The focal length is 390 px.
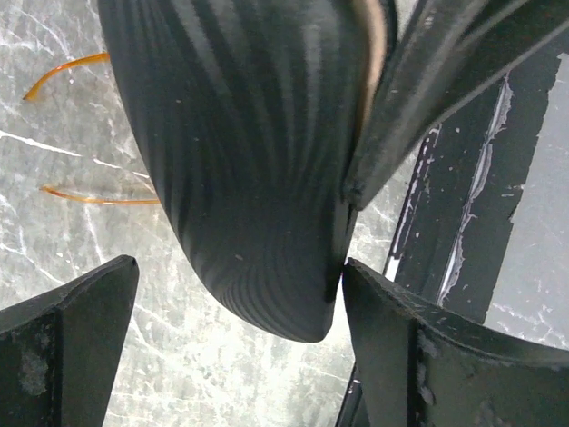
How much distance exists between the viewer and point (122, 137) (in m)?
0.382

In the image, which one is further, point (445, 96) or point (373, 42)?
point (445, 96)

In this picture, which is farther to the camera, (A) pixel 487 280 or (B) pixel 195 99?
(A) pixel 487 280

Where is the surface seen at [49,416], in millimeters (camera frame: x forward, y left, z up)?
(81, 52, -45)

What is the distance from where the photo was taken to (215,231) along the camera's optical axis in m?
0.109

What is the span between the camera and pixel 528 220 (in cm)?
43.4

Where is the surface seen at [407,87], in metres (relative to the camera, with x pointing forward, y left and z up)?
(0.076, -0.023, 0.024)

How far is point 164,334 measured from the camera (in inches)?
15.32

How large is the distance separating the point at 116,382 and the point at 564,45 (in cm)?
58.5

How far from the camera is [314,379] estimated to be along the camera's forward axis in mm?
410

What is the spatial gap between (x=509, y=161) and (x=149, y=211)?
1.244ft

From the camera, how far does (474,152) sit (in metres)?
0.427

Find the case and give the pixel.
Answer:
[251, 161]

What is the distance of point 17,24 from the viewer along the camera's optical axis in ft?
1.205

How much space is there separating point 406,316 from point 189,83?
69mm

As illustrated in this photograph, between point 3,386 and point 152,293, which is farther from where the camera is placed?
point 152,293

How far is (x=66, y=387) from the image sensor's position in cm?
8.8

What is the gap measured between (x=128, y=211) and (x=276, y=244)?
12.42 inches
